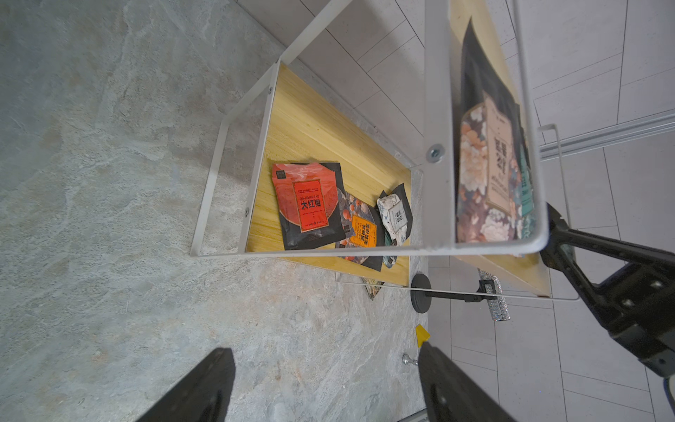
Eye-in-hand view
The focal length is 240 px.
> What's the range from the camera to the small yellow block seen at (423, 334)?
Maybe 68.6cm.
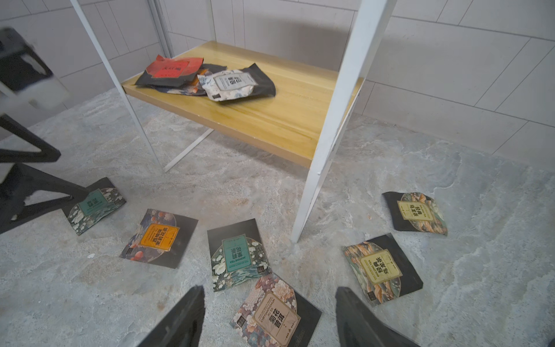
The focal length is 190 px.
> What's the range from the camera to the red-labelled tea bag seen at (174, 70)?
Maybe 28.0cm.
